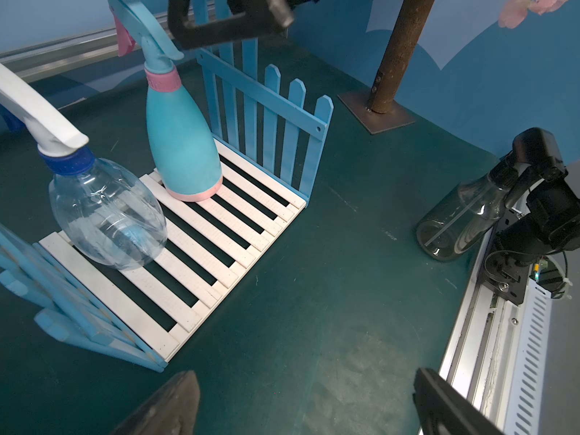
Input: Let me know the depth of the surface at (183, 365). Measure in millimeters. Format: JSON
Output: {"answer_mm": 260}
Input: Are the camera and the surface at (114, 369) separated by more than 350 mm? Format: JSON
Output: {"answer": false}
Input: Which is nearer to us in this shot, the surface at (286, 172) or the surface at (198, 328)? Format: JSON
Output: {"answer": "surface at (198, 328)"}
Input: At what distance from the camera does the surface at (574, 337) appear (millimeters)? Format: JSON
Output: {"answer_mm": 326}
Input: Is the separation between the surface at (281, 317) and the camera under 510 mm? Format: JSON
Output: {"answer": true}
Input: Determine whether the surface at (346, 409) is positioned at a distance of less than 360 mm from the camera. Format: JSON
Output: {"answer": true}
